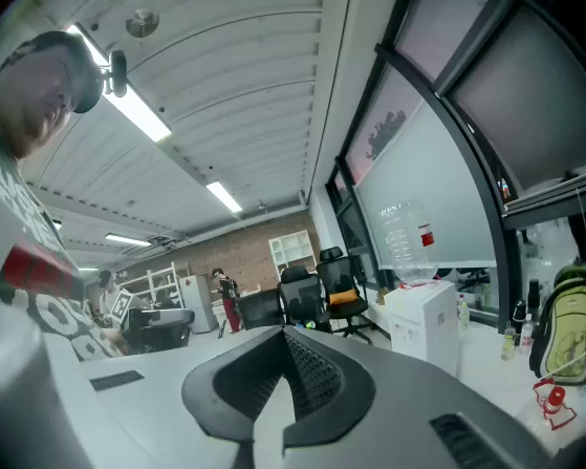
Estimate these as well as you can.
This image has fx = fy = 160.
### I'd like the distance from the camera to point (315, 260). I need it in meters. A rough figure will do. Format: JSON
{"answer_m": 3.9}

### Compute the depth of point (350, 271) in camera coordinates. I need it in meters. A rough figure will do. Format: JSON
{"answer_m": 2.1}

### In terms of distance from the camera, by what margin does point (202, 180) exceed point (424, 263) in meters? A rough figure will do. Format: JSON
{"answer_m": 1.6}

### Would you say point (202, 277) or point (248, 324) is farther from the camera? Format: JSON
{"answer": "point (202, 277)"}

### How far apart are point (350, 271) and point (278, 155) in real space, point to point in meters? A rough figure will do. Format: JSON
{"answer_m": 2.1}

